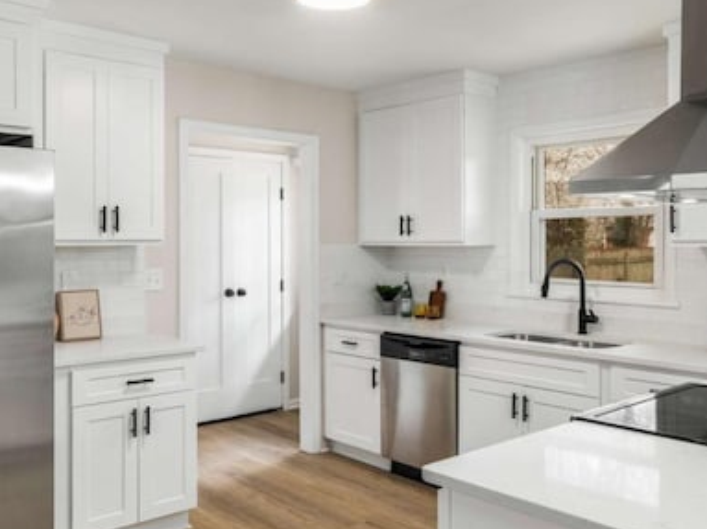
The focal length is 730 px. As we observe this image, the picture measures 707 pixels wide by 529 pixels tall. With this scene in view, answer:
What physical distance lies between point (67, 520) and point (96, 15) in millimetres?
2205

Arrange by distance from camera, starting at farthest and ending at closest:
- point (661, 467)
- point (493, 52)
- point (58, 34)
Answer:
point (493, 52)
point (58, 34)
point (661, 467)

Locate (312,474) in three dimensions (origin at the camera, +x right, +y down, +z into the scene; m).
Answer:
(-0.24, 1.24, 4.39)

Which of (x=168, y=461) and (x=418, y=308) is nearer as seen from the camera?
(x=168, y=461)

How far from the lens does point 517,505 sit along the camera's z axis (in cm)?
149

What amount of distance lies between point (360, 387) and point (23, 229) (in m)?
2.36

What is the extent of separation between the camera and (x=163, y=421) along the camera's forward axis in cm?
336

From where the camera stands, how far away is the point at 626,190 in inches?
82.6

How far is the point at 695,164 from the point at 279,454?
11.6 ft

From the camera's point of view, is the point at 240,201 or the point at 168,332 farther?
the point at 240,201

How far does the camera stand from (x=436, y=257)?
489 cm

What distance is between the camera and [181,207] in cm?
408

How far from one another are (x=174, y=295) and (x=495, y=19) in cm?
226

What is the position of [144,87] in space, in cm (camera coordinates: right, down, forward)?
(-104, -89, 363)

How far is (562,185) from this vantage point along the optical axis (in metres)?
4.37

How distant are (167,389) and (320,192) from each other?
1.87 metres

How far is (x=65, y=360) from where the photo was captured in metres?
3.07

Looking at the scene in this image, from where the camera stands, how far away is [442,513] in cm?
170

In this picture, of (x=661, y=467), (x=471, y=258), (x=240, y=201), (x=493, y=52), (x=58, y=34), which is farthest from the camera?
(x=240, y=201)

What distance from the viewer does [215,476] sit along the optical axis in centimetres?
434

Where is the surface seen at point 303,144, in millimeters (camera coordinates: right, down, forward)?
(-324, -782, 4734)

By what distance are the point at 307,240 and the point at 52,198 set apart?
7.15ft

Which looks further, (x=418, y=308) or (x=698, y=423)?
(x=418, y=308)
